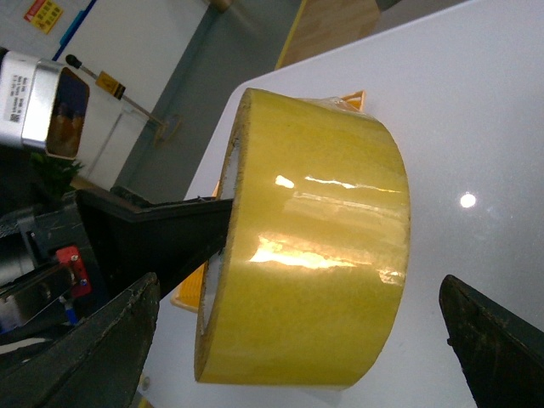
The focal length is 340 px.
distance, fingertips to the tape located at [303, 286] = 0.017 m
